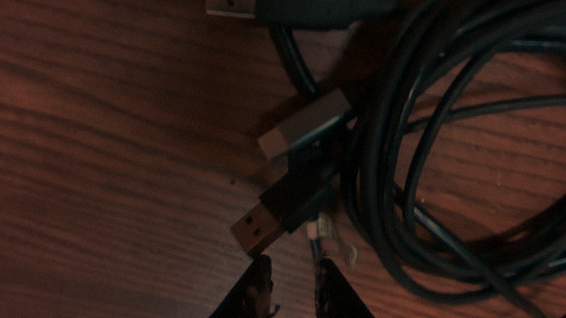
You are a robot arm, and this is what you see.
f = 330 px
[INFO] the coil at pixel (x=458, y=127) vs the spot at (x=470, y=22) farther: the coil at pixel (x=458, y=127)
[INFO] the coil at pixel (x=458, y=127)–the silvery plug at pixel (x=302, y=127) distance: 6 cm
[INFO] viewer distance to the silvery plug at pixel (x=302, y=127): 10 cm
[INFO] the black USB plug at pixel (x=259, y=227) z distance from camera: 10 cm
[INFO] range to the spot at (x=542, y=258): 12 cm
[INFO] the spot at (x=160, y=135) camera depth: 11 cm
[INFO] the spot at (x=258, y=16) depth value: 9 cm
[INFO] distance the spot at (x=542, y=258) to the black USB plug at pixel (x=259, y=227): 11 cm
